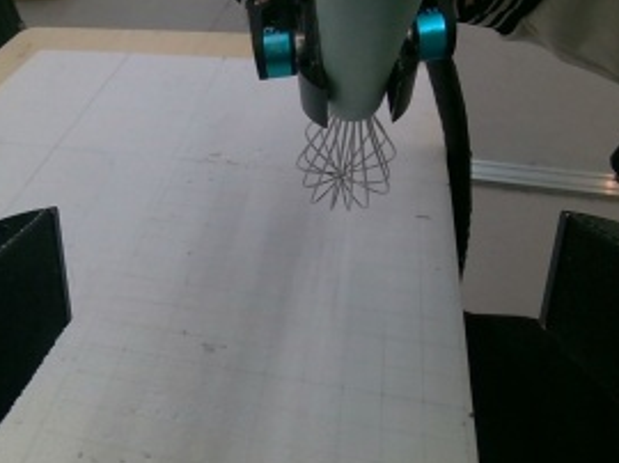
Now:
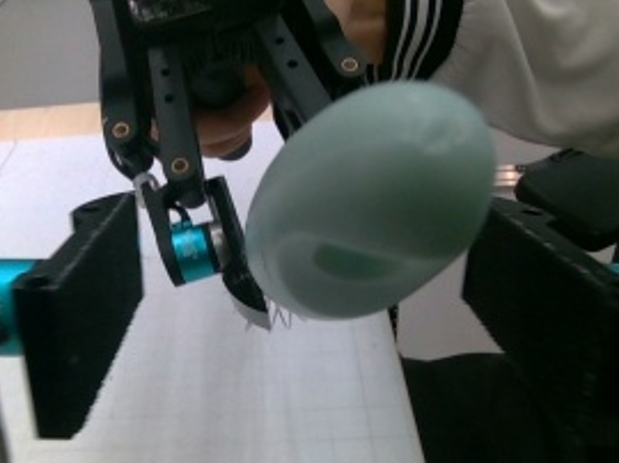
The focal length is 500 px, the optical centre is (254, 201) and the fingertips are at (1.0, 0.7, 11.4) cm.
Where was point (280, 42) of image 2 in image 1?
out of view
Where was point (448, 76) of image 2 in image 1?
[557, 2]
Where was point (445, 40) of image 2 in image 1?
out of view
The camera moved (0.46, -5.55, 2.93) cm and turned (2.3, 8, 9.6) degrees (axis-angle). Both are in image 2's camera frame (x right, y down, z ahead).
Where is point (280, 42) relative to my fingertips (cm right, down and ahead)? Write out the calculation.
Same point in image 1: out of view, so can't triangulate
Depth ≈ 17.2 cm
Right of the camera = (x - centre x) × depth / focal length = (280 - 254) × 17.2 / 500 = 0.9 cm
Down from the camera = (y - centre y) × depth / focal length = (42 - 201) × 17.2 / 500 = -5.5 cm
From the fingertips = (right, down, depth) - fingertips = (0.9, -5.5, 17.2) - (1.0, 0.7, 11.4) = (-0.1, -6.2, 5.8) cm
If I closed now, would that point be between the fingertips? no
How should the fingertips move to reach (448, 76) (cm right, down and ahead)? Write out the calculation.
Same point in image 1: (557, 2)
Lens distortion: small
Corrected for the turn = (557, 2) rotated by (-2.3, -8, -9.6) degrees = (433, -1)
Disparity in y = -1 - 76 = -77 px
Pixels from centre = -1 - 201 = -202 px
Depth = (focal length × move down - pixels from centre × move ahead) / disparity = (500 × (-5.55) - (-202) × 2.93) / (-77) = (-2775 - (-591.86)) / (-77) = -2183.14 / (-77) = 28.4 cm
Right of the camera = (x - centre x) × depth / focal length = (448 - 254) × 28.4 / 500 = 11.0 cm
Down from the camera = (y - centre y) × depth / focal length = (76 - 201) × 28.4 / 500 = -7.1 cm
From the fingertips = (right, down, depth) - fingertips = (11.0, -7.1, 28.4) - (1.0, 0.7, 11.4) = (10.0, -7.8, 17.0) cm
If I closed now, would that point be between the fingertips? no
